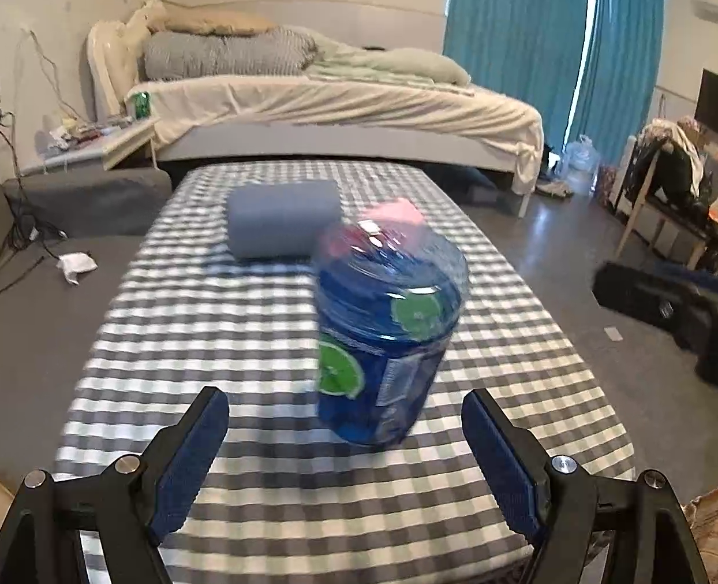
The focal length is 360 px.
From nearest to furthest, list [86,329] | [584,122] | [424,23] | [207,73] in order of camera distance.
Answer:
1. [86,329]
2. [207,73]
3. [424,23]
4. [584,122]

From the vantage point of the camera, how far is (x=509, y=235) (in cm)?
159.4

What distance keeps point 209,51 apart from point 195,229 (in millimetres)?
1470

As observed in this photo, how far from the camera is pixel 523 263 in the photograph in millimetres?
1402

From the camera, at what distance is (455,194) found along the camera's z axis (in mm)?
1868

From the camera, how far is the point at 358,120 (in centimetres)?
139.5

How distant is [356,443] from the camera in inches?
7.42

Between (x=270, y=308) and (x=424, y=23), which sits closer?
(x=270, y=308)

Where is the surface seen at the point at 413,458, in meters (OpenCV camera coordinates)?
(0.032, 0.095, 0.187)

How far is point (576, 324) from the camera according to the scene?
1.108 meters

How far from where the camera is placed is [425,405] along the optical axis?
0.218 meters

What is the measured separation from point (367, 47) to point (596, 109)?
2303mm

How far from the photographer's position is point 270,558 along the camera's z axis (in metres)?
0.132

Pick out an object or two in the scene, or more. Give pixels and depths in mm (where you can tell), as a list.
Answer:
- grey cup (280, 216): 295 mm
- checked table (264, 486): 163 mm
- clear blue cup (385, 333)
- pink cup (395, 212)

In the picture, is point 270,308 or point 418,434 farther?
point 270,308

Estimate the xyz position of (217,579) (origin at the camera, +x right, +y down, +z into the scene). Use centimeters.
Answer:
(-6.5, 13.6, 11.7)

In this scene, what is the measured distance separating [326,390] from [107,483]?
0.121 metres

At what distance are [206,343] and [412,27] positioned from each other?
3.084 m
